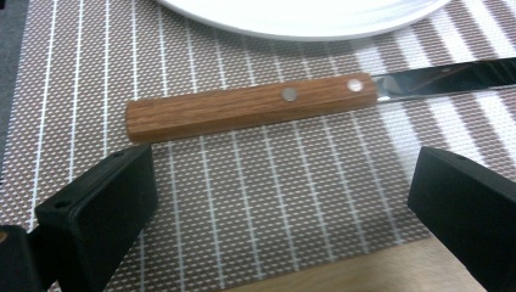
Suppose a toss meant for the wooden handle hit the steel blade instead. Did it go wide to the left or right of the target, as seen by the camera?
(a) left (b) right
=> (b)
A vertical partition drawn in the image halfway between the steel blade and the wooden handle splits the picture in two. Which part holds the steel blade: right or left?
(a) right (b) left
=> (a)
